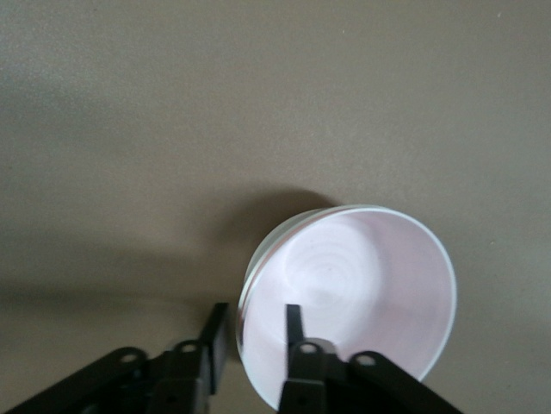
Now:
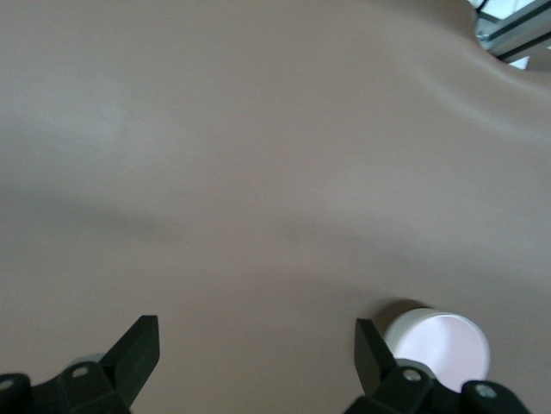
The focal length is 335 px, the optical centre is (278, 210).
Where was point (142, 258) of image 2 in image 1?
out of view
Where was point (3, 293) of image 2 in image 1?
out of view
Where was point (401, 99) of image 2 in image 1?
out of view
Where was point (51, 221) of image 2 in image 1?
out of view
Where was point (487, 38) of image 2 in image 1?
out of view
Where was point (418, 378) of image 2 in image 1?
on the gripper
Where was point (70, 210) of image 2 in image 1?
out of view
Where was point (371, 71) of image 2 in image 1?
out of view
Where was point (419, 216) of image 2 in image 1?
out of view
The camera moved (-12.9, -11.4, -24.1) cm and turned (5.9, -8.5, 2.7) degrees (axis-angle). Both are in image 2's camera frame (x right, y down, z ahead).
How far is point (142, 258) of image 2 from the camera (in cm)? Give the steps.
Match in image 1: out of view, so can't triangulate
Depth by eye: about 39.3 cm
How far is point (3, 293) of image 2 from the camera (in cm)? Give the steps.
Match in image 1: out of view, so can't triangulate
Depth by eye: about 37.7 cm
